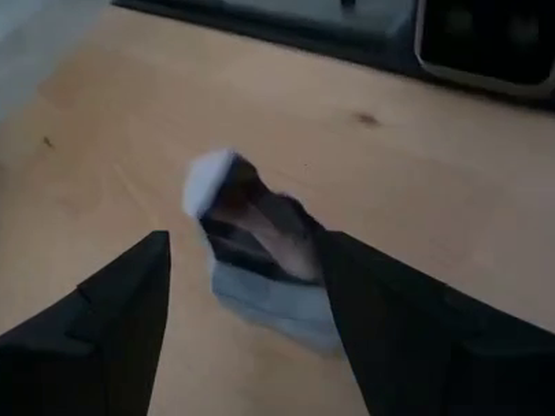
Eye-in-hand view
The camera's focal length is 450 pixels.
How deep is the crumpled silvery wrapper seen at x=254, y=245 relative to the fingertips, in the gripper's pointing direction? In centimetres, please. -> 3.4 centimetres
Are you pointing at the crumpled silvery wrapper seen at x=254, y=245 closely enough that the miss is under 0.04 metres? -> yes
